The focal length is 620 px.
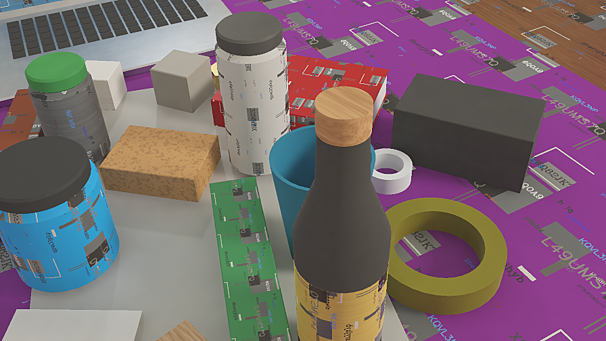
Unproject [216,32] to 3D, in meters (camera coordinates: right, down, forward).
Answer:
(-0.075, -0.121, 0.544)

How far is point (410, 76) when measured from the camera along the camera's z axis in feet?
2.52

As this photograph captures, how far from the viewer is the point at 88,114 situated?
61.3 centimetres

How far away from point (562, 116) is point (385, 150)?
0.727ft

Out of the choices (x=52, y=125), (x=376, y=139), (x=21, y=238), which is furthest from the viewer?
(x=376, y=139)

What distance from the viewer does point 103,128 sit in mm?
644

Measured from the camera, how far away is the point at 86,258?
0.51 meters

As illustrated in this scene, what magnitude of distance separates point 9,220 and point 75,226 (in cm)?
4.6

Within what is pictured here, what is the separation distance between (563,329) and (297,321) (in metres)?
0.21

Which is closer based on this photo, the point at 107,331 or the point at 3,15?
the point at 107,331

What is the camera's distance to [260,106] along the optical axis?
568mm

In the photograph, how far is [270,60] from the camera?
54.3cm

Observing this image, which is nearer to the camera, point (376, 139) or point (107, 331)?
point (107, 331)

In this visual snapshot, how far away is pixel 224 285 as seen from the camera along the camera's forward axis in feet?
1.55

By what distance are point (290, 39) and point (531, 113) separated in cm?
36.7

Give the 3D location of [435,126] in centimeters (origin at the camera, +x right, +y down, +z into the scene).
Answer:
(12.8, -4.3, 59.7)

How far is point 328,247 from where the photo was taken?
13.84 inches

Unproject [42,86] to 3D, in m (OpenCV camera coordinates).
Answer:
(-0.242, -0.078, 0.579)

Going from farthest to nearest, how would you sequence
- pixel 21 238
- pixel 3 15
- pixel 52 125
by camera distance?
pixel 3 15, pixel 52 125, pixel 21 238

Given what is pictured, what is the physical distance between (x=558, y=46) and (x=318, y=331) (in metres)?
1.88

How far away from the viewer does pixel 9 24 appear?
2.872ft
